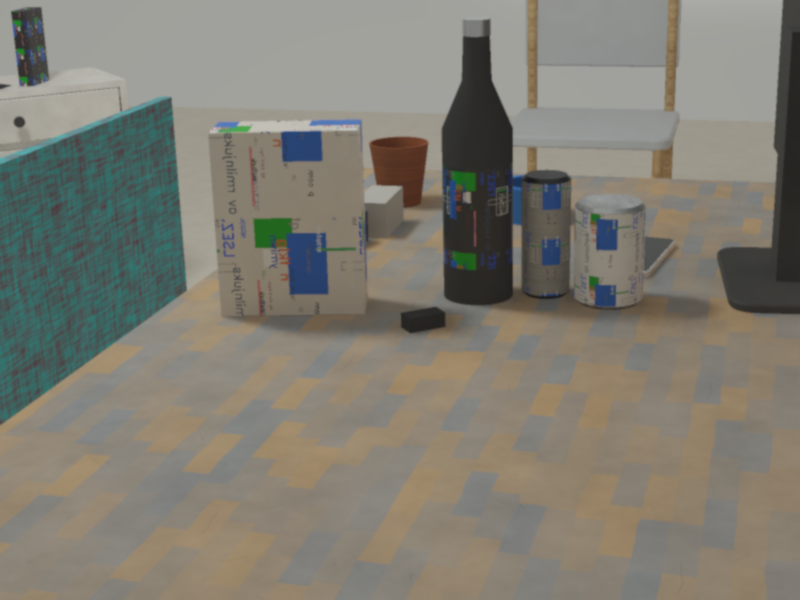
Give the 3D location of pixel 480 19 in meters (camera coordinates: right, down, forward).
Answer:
(0.083, -0.288, 1.360)

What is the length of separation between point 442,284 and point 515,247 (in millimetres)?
172

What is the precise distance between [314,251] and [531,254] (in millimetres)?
236

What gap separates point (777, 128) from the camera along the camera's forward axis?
5.488 ft

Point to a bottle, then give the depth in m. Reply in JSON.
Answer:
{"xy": [477, 180], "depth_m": 1.386}

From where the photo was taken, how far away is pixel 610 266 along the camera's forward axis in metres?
1.385

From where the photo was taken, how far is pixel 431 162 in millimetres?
5224

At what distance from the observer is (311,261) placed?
1393 millimetres

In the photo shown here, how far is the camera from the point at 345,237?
1.383 m

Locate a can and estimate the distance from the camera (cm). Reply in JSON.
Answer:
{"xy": [546, 234], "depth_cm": 141.7}

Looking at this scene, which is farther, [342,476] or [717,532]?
[342,476]

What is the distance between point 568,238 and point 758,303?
0.690 feet

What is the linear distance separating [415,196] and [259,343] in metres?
0.567

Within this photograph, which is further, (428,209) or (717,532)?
(428,209)

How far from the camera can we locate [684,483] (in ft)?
3.318

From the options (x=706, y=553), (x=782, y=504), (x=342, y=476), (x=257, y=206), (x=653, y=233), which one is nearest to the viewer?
(x=706, y=553)

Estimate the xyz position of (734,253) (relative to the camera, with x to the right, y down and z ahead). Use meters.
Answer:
(0.393, -0.055, 1.556)

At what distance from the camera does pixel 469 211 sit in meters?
1.398

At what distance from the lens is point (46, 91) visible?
3211 mm
